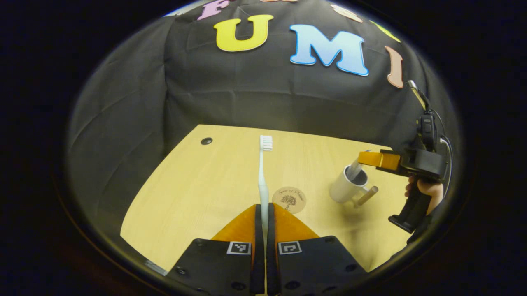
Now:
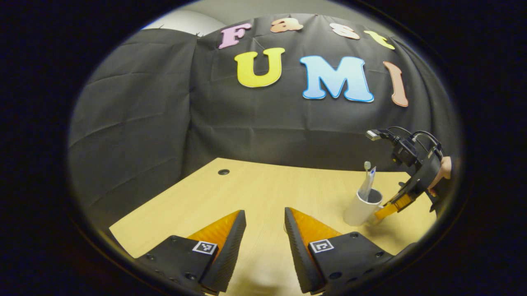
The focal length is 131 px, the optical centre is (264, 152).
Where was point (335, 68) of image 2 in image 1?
[329, 39]
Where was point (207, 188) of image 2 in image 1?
[194, 163]
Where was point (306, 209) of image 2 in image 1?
[292, 181]
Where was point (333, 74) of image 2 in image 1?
[327, 43]
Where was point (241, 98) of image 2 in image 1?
[221, 63]
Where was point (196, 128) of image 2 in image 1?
[174, 96]
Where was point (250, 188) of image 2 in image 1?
[236, 159]
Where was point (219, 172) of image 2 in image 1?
[202, 142]
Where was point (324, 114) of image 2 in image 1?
[313, 80]
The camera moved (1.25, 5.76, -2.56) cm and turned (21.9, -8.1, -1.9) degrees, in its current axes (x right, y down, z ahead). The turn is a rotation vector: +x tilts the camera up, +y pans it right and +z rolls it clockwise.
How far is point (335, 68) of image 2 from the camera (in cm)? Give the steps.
Same point in image 1: (329, 39)
Lens distortion: too large to triangulate
Depth by eye ≈ 57.3 cm
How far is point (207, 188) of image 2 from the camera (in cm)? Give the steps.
Same point in image 1: (194, 163)
Lens distortion: too large to triangulate
Depth by eye ≈ 51.2 cm
